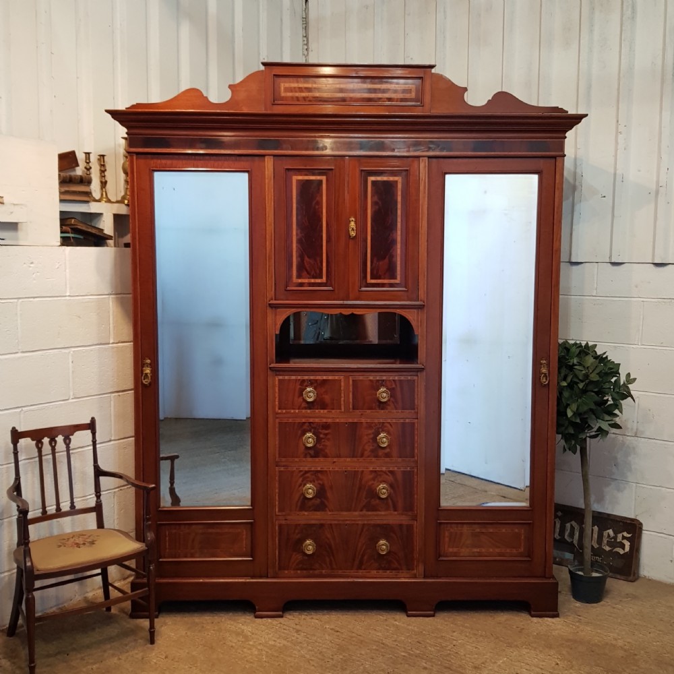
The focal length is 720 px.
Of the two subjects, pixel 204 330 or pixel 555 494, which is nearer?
pixel 204 330

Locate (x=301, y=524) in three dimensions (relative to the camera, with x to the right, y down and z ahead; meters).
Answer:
(-0.15, 0.79, 3.06)

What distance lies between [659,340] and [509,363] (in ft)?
2.79

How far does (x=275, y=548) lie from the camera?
10.1 feet

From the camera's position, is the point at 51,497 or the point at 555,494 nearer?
the point at 51,497

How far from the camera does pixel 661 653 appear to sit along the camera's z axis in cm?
279

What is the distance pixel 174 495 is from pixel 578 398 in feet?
5.77

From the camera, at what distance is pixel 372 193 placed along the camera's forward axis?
294cm

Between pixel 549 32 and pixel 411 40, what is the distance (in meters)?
0.74

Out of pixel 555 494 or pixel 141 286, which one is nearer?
pixel 141 286

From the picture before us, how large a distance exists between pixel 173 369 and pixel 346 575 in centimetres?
114

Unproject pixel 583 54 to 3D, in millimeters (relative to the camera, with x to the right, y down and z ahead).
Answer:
(1171, -1341, 3445)

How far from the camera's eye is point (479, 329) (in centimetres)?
302

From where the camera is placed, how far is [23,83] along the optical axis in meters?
3.02

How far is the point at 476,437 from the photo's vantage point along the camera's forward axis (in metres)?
3.08

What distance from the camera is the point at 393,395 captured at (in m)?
3.03

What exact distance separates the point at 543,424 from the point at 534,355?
0.30m

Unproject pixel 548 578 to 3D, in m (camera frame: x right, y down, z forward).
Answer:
(0.90, 1.02, 3.07)

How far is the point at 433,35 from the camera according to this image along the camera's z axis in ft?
12.5

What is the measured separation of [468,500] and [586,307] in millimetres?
1167

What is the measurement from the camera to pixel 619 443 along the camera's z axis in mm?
3508
